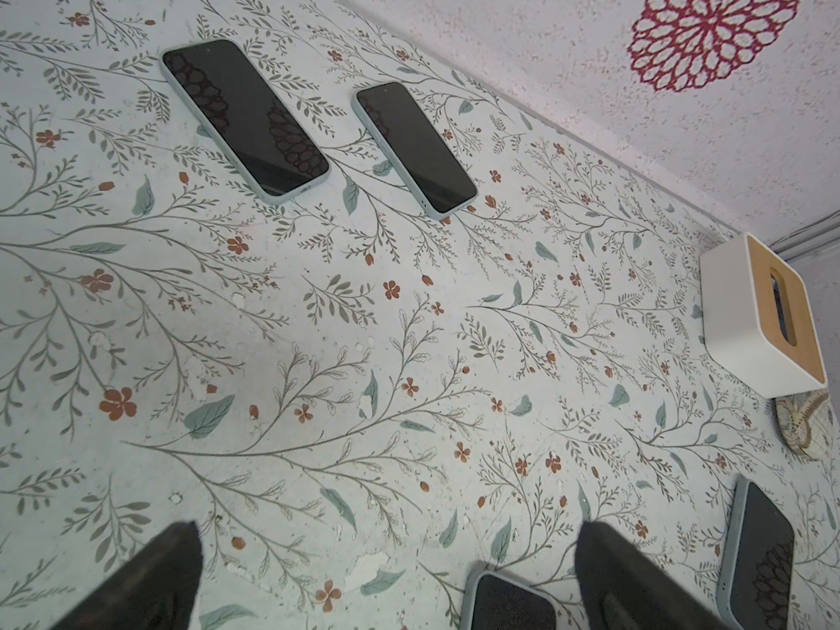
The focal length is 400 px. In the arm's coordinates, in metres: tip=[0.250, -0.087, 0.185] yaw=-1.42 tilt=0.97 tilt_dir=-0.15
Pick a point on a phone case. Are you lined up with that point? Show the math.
Phone case: pixel (268, 199)
Going straight down, the gripper lands at: (263, 531)
Error right in the image ≈ -0.025 m
Error up in the image ≈ 0.222 m
Image right, in the arm's axes = (cos(yaw), sin(yaw)) = (cos(-1.42), sin(-1.42)) = (0.150, -0.989)
Image up, in the arm's axes = (-sin(yaw), cos(yaw)) = (0.989, 0.150)
Move = error right · image right + error up · image up = -0.025 · (0.150, -0.989) + 0.222 · (0.989, 0.150) = (0.216, 0.058) m
Goal = tip + move = (0.250, -0.087) + (0.216, 0.058) = (0.466, -0.029) m
Distance to move = √(0.216² + 0.058²) = 0.224 m
Lined up (within 0.02 m)? 0.224 ≥ 0.02, so no
